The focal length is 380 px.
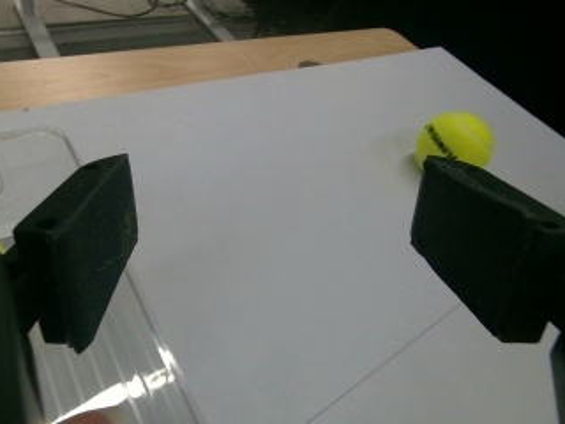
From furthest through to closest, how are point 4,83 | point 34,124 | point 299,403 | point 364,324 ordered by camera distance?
1. point 4,83
2. point 34,124
3. point 364,324
4. point 299,403

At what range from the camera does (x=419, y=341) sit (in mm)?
265

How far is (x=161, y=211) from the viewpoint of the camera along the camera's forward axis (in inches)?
10.54

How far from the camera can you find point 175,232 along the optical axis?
260 millimetres

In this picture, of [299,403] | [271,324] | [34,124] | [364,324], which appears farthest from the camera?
[34,124]

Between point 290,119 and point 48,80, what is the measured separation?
239mm

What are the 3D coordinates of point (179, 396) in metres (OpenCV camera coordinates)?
(-0.054, 0.096, 0.195)

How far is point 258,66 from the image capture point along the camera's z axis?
0.478 m

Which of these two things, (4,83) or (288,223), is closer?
(288,223)

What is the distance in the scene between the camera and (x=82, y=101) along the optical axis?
1.042 feet

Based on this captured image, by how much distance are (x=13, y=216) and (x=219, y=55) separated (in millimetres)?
322

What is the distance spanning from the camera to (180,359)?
207 millimetres

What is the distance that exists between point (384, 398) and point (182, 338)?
0.408ft

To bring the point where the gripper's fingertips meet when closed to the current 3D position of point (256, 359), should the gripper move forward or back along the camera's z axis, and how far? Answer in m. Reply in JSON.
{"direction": "forward", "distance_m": 0.113}

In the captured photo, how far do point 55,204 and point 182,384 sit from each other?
0.509 feet

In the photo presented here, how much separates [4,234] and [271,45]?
1.364ft

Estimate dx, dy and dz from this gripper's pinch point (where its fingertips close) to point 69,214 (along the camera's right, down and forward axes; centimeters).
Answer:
(-3.7, 0.5, -3.6)

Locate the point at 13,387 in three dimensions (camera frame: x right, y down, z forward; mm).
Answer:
(-34, 22, 45)

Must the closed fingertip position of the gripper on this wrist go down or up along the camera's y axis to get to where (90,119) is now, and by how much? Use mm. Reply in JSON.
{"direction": "up", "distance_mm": 73}

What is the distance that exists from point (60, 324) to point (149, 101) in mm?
306

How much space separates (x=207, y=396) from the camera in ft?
0.655

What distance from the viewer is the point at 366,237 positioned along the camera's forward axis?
312mm

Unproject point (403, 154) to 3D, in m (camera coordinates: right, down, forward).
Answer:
(0.123, -0.059, 0.404)

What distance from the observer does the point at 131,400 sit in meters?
0.188

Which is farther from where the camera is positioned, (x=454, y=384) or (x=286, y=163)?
(x=286, y=163)

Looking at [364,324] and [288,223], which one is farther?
[288,223]

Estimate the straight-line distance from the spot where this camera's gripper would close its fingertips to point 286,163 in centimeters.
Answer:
23.7
